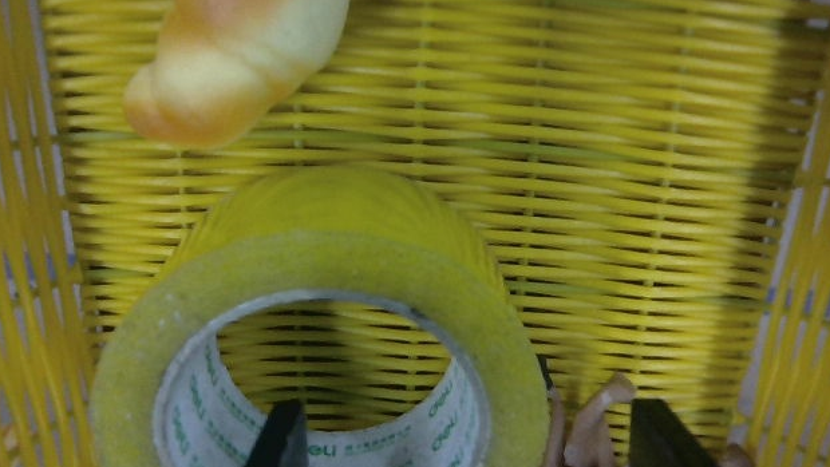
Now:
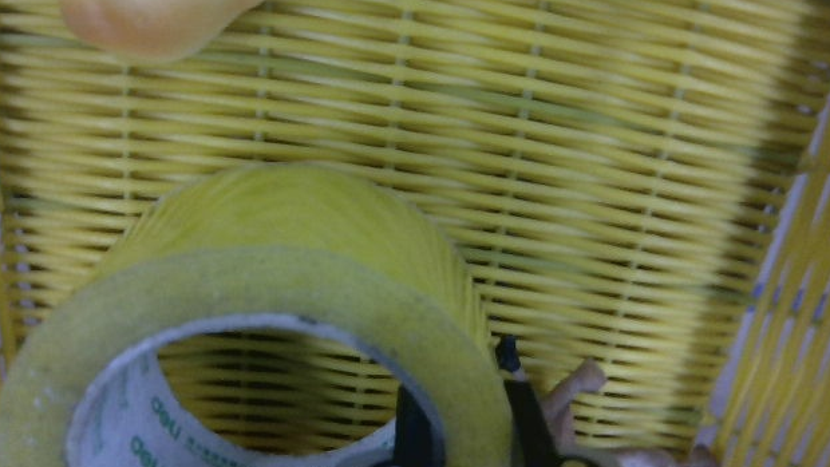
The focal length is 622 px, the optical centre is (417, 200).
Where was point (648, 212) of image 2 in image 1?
[657, 234]
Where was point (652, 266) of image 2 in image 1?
[667, 283]
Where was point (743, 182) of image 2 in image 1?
[743, 200]
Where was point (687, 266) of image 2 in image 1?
[700, 280]
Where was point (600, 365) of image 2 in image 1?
[629, 377]
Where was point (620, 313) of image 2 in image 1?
[642, 327]
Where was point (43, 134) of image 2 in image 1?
[111, 214]
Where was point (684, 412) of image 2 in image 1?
[715, 414]
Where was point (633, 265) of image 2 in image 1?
[650, 283]
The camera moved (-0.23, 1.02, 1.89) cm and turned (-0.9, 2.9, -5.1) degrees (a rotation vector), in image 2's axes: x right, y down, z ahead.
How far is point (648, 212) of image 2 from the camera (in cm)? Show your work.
In image 1: (657, 234)
Lens distortion: small
Without the rotation = (657, 234) rotated by (0.9, -2.9, 5.1) degrees = (618, 243)
Shift in y = 243 − 212 = 31 px
Pixels from centre = 243 − 200 = 43 px
Depth = (focal length × move down − pixels from centre × move ahead) / shift = (622 × 1.02 − 43 × 1.89) / 31 = (634.44 − 81.27) / 31 = 553.17 / 31 = 17.8 cm
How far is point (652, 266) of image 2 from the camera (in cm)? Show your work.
In image 1: (667, 283)
Lens distortion: small
Without the rotation = (667, 283) rotated by (0.9, -2.9, 5.1) degrees = (623, 292)
Shift in x = 623 − 652 = -29 px
Pixels from centre = 623 − 417 = 206 px
Depth = (focal length × move right − pixels from centre × move ahead) / shift = (622 × (-0.23) − 206 × 1.89) / (-29) = (-143.06 − 389.34) / (-29) = -532.4 / (-29) = 18.4 cm
